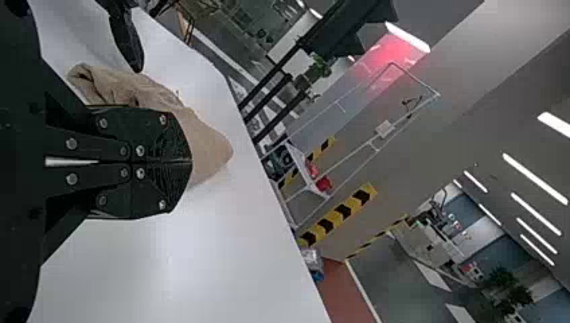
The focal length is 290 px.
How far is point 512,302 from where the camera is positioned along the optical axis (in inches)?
458.02

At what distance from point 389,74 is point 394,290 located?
2.729m

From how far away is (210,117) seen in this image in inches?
27.36

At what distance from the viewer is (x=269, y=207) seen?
1.966ft

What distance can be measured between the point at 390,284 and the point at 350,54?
2.959 m

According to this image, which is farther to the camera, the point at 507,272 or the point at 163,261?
the point at 507,272

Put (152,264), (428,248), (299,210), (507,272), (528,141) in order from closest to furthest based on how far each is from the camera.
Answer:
(152,264) → (299,210) → (528,141) → (428,248) → (507,272)

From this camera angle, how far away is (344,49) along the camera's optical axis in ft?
7.642

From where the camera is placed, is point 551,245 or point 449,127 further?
point 551,245

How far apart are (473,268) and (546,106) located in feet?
40.230

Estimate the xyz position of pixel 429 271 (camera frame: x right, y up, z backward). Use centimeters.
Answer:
(331.2, -262.0, -685.3)

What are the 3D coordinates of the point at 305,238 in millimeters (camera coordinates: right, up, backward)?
(140, -667, -2480)

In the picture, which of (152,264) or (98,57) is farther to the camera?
(98,57)

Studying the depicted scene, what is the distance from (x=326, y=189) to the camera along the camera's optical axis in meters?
2.322

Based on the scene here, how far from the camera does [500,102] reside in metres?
2.103

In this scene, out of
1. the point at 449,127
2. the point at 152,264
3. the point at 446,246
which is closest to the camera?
the point at 152,264

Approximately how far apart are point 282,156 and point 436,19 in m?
3.325

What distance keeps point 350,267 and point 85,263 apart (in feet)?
10.257

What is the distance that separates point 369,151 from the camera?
2394 millimetres

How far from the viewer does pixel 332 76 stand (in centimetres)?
1063.0

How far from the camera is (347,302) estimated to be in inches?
97.88

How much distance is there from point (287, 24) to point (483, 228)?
11.178 meters

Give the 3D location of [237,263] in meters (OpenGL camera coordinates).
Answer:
(-0.073, -0.144, -0.408)
